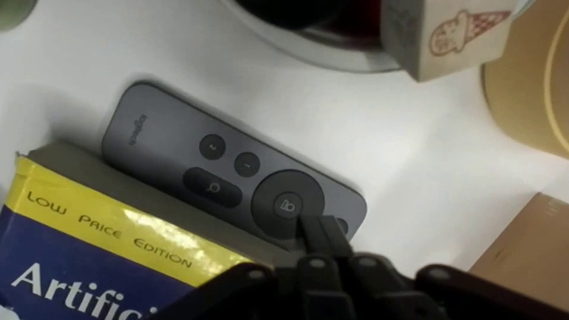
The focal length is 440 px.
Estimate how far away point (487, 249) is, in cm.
25.3
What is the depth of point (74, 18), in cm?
20.1
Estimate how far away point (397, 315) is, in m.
0.096
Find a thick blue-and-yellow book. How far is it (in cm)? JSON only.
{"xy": [81, 263], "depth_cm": 19.4}
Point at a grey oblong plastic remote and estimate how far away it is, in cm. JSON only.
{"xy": [230, 166], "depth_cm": 22.2}
